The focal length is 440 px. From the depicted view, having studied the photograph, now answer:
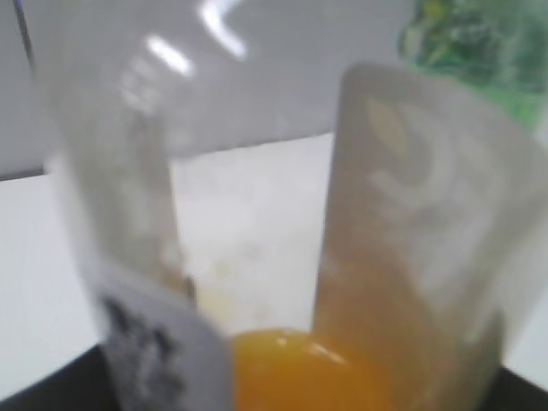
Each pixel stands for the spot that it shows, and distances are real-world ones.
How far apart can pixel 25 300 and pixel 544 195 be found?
0.268 metres

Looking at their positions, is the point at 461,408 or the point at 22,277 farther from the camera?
the point at 22,277

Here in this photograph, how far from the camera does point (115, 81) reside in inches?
10.81

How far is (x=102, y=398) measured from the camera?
67 mm

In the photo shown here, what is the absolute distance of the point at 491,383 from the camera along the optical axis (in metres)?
0.072

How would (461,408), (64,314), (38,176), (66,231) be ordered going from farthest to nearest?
1. (38,176)
2. (66,231)
3. (64,314)
4. (461,408)

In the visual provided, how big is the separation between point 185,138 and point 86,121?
0.198 feet

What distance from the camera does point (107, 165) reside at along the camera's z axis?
0.867 feet

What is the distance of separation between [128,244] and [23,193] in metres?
0.074

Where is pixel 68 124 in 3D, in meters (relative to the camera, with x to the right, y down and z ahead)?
(-0.123, -0.048, 0.265)

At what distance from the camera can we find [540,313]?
0.608ft

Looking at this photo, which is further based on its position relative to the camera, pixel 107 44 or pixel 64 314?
pixel 107 44

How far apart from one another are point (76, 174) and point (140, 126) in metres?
0.051

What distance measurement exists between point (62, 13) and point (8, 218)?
0.113 metres

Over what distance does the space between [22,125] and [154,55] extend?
0.089 meters

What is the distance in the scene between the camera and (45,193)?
9.62 inches

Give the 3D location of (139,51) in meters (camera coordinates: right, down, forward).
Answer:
(-0.085, -0.097, 0.277)

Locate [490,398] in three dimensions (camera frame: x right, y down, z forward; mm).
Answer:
(33, 29, 68)

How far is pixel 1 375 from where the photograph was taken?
15.5 cm

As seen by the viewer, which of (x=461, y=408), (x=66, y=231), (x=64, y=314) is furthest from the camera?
(x=66, y=231)

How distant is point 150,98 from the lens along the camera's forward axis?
0.286 metres

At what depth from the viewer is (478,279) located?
202mm

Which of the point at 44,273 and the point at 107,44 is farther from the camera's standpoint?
the point at 107,44
